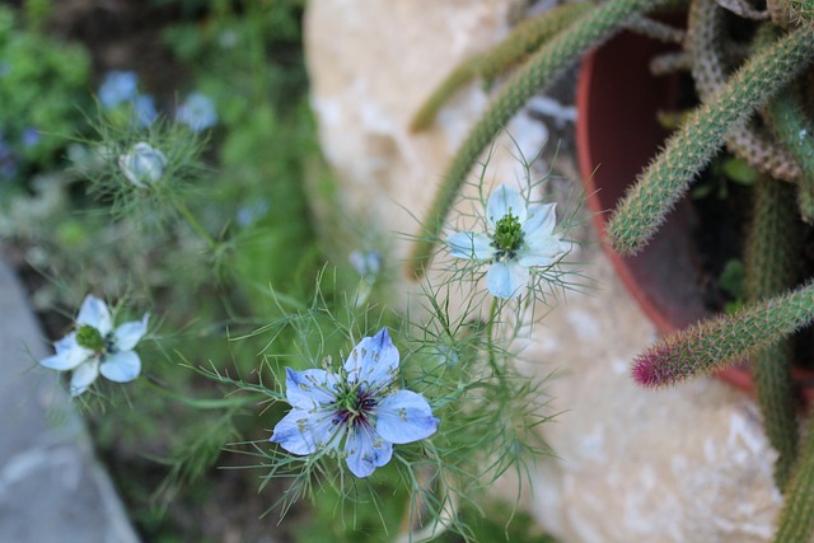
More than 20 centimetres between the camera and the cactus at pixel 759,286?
yep
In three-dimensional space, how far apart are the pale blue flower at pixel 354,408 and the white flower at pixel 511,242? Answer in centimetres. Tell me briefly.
6.4 centimetres
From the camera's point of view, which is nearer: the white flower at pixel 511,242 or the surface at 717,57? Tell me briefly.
The white flower at pixel 511,242, I think.
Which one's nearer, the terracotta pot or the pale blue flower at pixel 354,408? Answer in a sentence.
The closer one is the pale blue flower.
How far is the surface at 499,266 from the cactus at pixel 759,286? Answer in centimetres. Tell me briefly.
10.9 centimetres
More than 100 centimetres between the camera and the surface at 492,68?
nope
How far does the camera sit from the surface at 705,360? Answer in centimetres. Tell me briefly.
36.1 centimetres from the camera.
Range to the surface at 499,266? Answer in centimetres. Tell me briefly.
35.8 centimetres or so.
